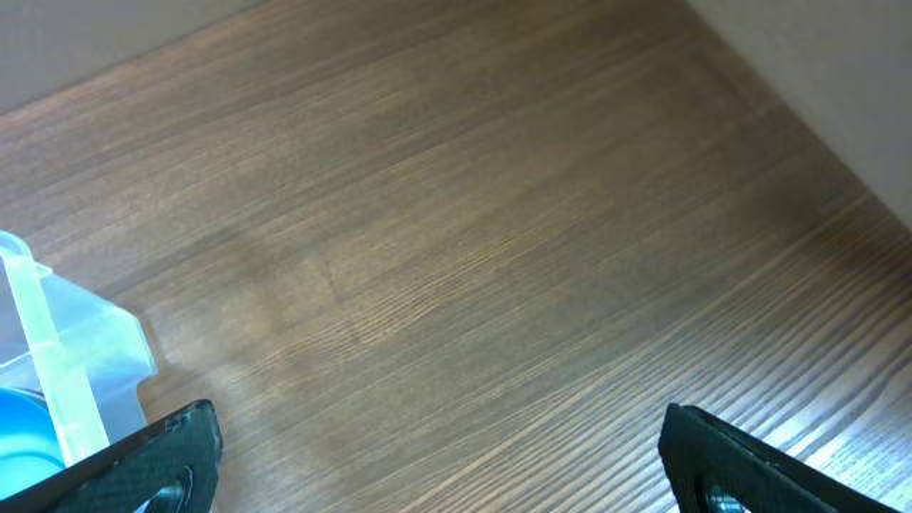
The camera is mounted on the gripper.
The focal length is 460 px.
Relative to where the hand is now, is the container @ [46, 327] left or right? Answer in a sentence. Horizontally, the container is offset from the gripper to the left.
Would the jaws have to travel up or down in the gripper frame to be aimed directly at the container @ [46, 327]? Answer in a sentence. In the gripper's frame, pointing straight at the container @ [46, 327] requires the gripper to move down.
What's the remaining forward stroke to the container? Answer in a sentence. Ignoring sideways offset, the container is ahead of the fingertips along the approach axis by 13.8 cm.
